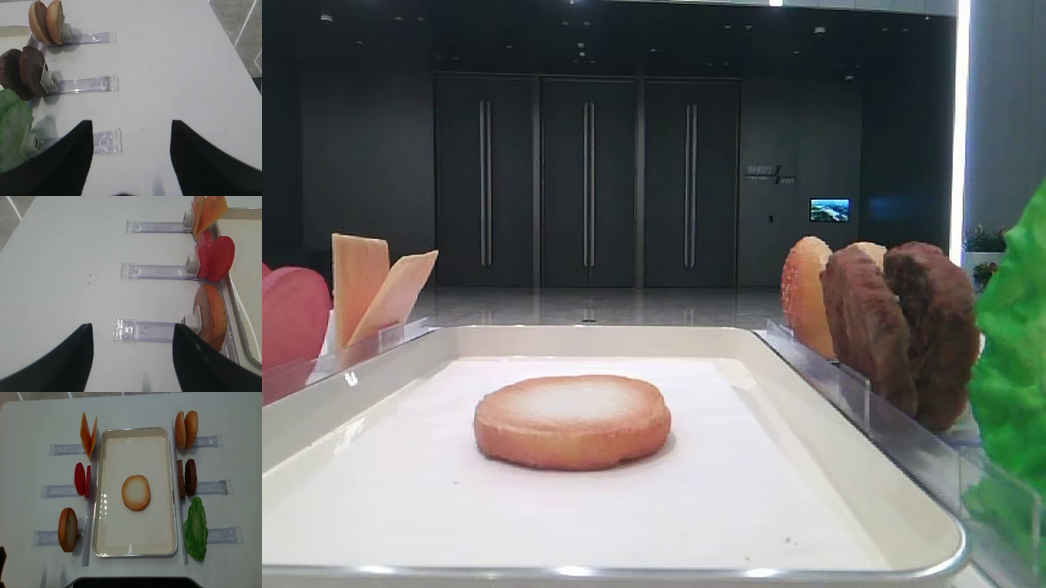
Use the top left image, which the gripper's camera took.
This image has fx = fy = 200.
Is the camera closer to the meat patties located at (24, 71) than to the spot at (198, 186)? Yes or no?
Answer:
no
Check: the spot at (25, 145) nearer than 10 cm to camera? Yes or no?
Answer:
no
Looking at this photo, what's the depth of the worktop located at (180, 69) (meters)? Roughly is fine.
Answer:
0.43 m
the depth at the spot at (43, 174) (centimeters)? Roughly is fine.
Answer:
6 cm
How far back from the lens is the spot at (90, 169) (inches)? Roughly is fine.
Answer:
12 in
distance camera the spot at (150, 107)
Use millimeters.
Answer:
376 mm
